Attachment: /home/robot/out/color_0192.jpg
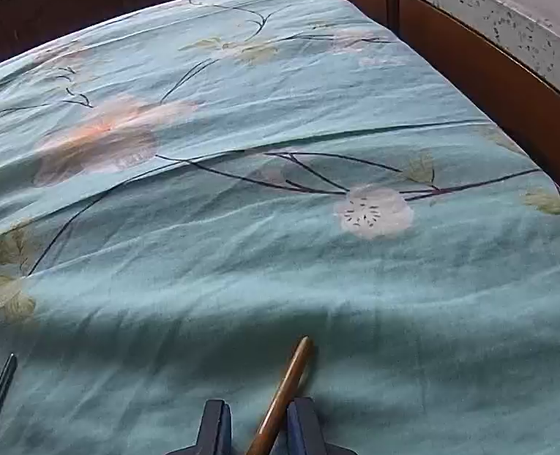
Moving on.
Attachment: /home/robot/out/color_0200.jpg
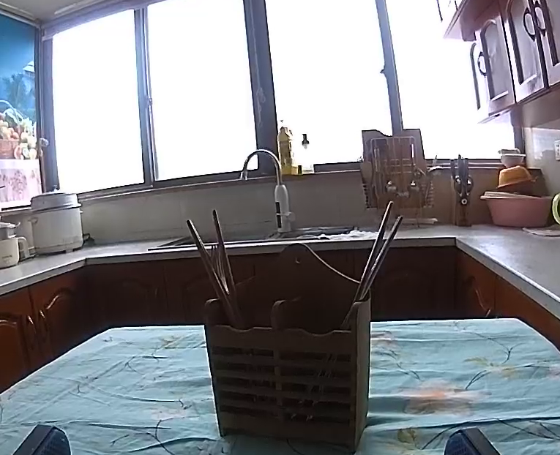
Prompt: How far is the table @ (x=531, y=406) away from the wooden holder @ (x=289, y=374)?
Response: 27.2 centimeters

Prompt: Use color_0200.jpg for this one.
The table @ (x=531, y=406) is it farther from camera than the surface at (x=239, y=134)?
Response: no

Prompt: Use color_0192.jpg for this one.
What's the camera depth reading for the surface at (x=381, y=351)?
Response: 13.0 centimeters

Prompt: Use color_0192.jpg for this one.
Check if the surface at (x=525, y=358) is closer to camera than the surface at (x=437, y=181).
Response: yes

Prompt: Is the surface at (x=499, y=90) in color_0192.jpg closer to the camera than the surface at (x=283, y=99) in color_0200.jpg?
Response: yes

